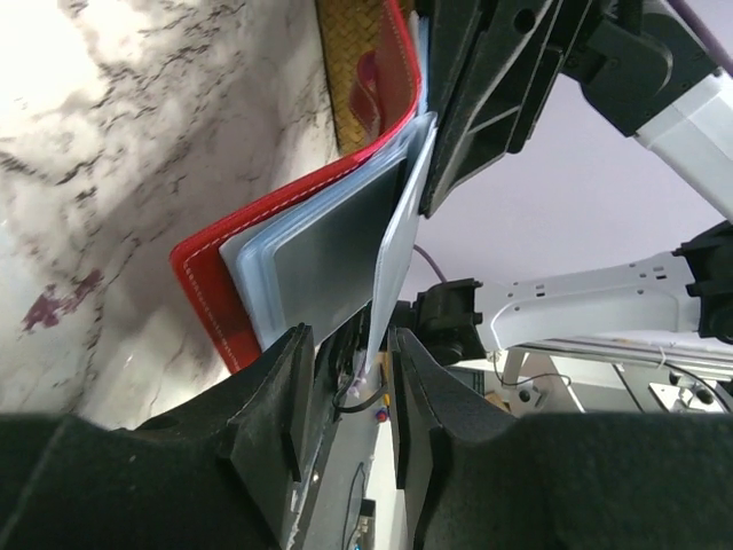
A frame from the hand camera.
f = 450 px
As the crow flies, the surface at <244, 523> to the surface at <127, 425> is 0.094 m.
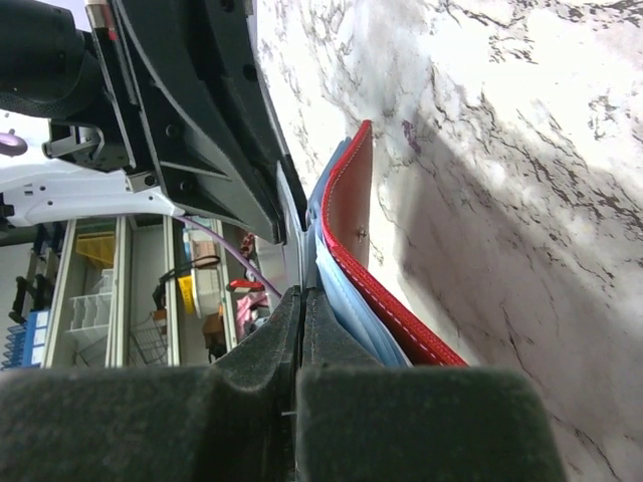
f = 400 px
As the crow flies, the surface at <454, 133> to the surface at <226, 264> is 2.549 m.
